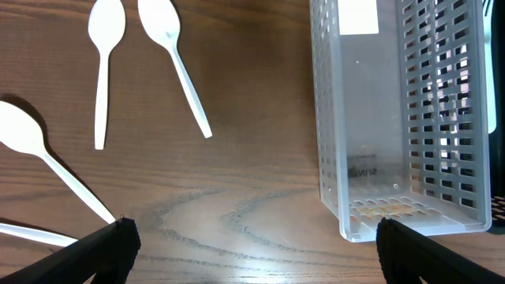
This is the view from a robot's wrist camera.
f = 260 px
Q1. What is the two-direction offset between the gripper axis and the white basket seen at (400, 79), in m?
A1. 0.173 meters right; 0.007 meters up

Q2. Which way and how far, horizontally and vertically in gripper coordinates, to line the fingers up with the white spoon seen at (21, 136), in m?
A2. 0.243 meters left; 0.039 meters down

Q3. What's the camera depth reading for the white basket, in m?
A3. roughly 0.302 meters

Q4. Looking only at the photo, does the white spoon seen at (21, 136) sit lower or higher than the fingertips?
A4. higher

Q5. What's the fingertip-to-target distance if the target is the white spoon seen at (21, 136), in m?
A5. roughly 0.298 meters

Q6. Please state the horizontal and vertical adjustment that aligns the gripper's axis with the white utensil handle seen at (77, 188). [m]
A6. 0.191 meters left; 0.092 meters down

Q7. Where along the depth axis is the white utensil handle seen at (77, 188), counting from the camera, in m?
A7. roughly 0.274 meters

